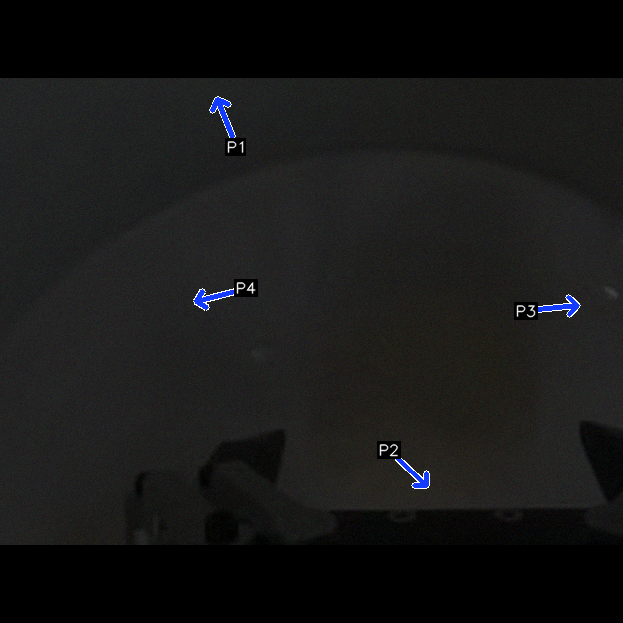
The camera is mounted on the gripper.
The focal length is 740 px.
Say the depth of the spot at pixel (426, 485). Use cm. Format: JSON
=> {"answer_cm": 26.5}
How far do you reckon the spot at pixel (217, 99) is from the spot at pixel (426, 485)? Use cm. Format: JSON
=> {"answer_cm": 15.4}
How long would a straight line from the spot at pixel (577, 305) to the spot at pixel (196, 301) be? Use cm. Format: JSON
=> {"answer_cm": 13.3}
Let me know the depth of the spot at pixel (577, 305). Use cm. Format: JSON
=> {"answer_cm": 25.6}
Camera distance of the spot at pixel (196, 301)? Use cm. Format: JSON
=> {"answer_cm": 23.9}
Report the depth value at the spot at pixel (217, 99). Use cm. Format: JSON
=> {"answer_cm": 25.1}
